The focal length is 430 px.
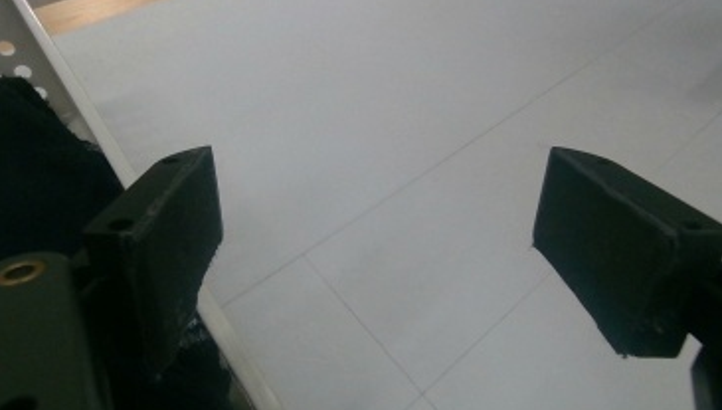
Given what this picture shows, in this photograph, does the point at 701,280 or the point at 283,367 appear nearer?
the point at 701,280

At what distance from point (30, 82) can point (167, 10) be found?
154mm

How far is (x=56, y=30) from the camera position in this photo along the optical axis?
38.6 centimetres

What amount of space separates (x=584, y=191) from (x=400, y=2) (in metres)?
0.352

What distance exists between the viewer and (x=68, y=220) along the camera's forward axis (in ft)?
0.655

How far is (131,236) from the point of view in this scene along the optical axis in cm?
6.8

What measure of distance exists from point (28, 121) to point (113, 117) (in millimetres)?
68

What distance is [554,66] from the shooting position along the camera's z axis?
0.342 meters

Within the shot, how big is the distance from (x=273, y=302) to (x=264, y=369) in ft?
0.108

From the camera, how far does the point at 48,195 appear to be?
0.205 m

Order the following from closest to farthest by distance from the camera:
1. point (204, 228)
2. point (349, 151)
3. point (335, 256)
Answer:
point (204, 228) → point (335, 256) → point (349, 151)

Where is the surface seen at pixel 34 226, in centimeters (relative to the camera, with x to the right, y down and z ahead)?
(-15.4, 1.0, 19.6)

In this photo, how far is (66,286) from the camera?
6.3 centimetres

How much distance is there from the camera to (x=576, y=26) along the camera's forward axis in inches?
14.86

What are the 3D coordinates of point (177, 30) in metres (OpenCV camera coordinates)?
(-0.155, -0.147, 0.358)

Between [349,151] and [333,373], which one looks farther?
[349,151]

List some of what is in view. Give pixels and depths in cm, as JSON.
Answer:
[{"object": "cloth", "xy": [0, 185], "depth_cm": 20.5}]

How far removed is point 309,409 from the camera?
180 millimetres
